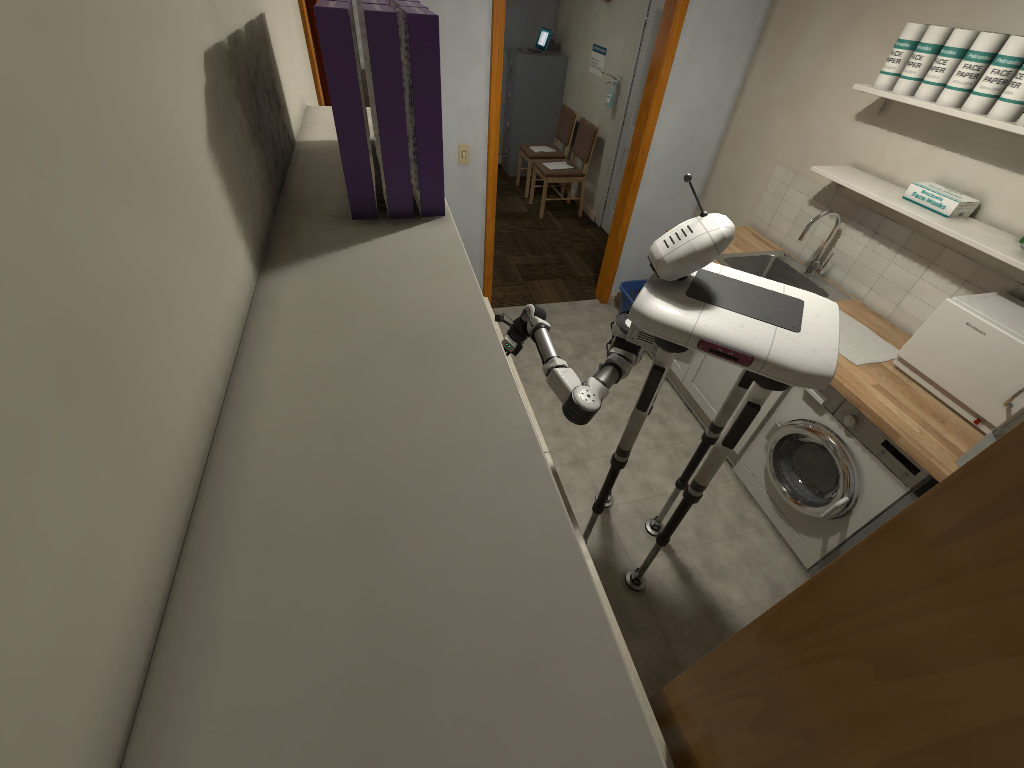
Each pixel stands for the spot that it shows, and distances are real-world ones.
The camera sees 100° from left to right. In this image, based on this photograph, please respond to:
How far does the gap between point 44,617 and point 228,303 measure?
13.03 inches

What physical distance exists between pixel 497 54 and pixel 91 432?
274.5cm

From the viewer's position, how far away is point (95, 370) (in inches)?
9.58

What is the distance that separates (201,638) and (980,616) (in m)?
0.627

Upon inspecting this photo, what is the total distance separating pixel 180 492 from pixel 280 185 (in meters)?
0.634

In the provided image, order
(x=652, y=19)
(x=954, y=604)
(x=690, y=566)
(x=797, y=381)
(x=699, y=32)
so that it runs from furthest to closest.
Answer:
1. (x=652, y=19)
2. (x=699, y=32)
3. (x=690, y=566)
4. (x=797, y=381)
5. (x=954, y=604)

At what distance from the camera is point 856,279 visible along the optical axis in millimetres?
2230

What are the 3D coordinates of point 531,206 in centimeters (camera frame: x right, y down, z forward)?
(23.1, -210.7, 512.7)

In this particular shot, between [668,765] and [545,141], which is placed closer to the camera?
[668,765]

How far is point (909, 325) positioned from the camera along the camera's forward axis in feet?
6.644

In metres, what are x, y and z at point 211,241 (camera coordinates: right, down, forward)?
(-0.297, -0.141, 0.427)

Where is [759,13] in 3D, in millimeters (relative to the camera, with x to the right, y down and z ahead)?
(1440, -2155, 2513)

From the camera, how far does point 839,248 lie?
229.4 cm

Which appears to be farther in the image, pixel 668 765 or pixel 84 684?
pixel 668 765

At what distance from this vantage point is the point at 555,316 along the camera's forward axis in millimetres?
3519

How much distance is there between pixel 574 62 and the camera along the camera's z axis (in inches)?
193.87

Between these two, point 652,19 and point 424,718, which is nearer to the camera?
point 424,718

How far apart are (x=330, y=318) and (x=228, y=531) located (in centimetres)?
26.5

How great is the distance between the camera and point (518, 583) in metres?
0.303

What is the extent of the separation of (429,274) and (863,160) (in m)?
2.585

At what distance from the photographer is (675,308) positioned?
1.133 meters

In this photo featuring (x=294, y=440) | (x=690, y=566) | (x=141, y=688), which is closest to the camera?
(x=141, y=688)

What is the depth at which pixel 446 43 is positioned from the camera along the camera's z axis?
2.236 meters
